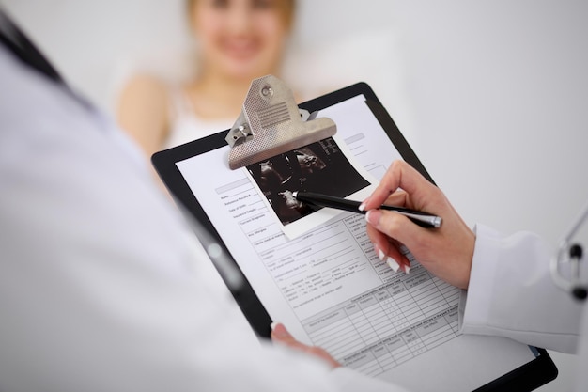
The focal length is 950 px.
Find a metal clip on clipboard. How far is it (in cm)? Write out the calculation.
Pixel: (272, 124)
Endpoints: (226, 140), (330, 118)
Apparent size = √((330 − 226)² + (140 − 118)²) = 106 px
Actual size ≈ 9.6 cm
Depth = focal length × actual size ÷ apparent size = 950 × 9.6 ÷ 106 = 86.0 cm
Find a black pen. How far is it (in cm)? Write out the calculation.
Pixel: (356, 207)
Endpoints: (292, 194), (441, 222)
Apparent size = √((441 − 292)² + (222 − 194)²) = 152 px
Actual size ≈ 13.2 cm
Depth = focal length × actual size ÷ apparent size = 950 × 13.2 ÷ 152 = 82.5 cm
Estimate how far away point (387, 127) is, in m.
0.918
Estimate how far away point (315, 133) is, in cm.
89.0
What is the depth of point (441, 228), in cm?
82.3
